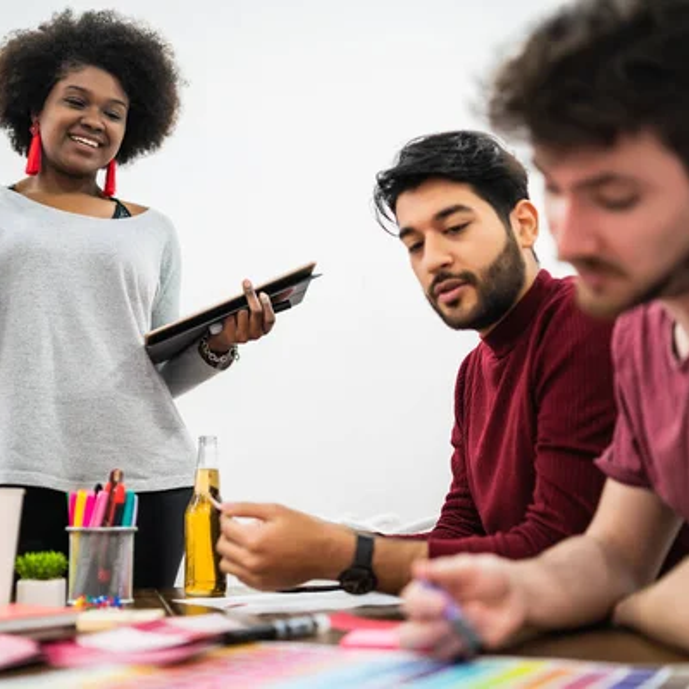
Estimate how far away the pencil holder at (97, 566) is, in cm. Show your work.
Edge pixels: (101, 526), (101, 605)
Real size across the line of sight ~ 9.4 cm
Size in the image = 605 - 526 = 79 px
Focal length ~ 940 px
Depth = focal length * real size / size in the image = 940 * 9.4 / 79 = 111.8 cm
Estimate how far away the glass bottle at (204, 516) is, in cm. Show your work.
Edge pixels: (204, 435), (204, 597)
Real size across the line of sight ~ 22.6 cm
Size in the image = 597 - 435 = 162 px
Depth = focal length * real size / size in the image = 940 * 22.6 / 162 = 131.1 cm
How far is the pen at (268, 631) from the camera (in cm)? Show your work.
Edge pixels: (219, 636), (329, 624)
Real size across the line of sight ~ 9.4 cm
Size in the image = sqrt((329 - 219)**2 + (636 - 624)**2) = 111 px
Depth = focal length * real size / size in the image = 940 * 9.4 / 111 = 79.6 cm
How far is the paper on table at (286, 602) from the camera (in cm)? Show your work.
Edge pixels: (175, 602), (399, 602)
Real size across the line of sight ~ 27.2 cm
Size in the image = 399 - 175 = 224 px
Depth = focal length * real size / size in the image = 940 * 27.2 / 224 = 114.1 cm
